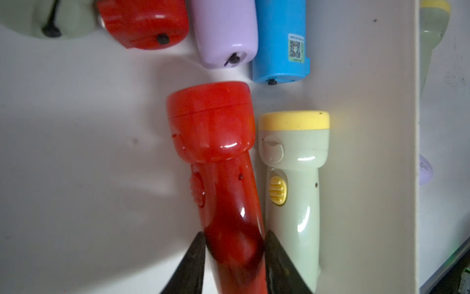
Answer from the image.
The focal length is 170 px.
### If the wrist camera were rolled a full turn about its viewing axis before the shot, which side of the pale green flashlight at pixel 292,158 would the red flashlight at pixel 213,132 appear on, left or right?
left

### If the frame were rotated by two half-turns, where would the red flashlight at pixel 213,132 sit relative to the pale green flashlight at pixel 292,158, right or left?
left

